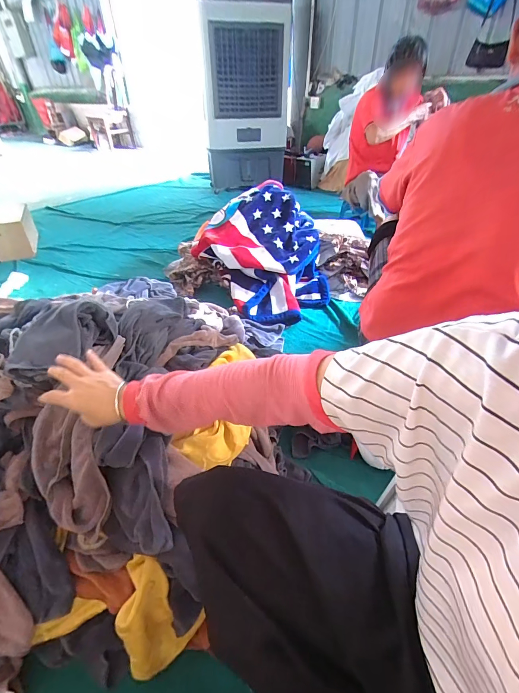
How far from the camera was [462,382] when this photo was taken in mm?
208

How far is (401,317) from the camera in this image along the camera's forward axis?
2.099ft

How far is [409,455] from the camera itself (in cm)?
26.8

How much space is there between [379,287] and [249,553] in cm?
55.4

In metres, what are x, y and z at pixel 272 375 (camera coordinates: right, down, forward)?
(0.015, 0.034, 0.382)

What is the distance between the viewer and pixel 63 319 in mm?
576

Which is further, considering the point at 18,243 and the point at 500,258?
the point at 18,243

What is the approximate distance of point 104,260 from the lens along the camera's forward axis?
5.777 feet

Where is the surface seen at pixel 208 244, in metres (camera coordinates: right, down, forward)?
(-0.216, -0.434, 1.417)

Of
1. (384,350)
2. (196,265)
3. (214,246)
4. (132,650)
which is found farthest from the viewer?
(196,265)

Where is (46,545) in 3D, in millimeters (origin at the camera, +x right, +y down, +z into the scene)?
(-337, 314, 525)

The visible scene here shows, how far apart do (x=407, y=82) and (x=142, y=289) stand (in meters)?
1.93

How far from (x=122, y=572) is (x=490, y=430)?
1.910 feet

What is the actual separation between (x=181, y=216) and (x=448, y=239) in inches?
82.87

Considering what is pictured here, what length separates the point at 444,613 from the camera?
268 mm

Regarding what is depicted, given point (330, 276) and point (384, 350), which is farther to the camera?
point (330, 276)

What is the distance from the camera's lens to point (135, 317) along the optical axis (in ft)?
2.19

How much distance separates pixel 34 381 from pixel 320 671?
1.889ft

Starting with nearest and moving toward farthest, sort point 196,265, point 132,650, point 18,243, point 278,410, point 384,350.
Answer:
point 384,350, point 278,410, point 132,650, point 196,265, point 18,243

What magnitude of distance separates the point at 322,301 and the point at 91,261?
123.8 cm

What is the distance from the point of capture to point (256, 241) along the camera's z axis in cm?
134.3

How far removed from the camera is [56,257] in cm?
178.1

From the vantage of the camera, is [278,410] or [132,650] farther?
[132,650]
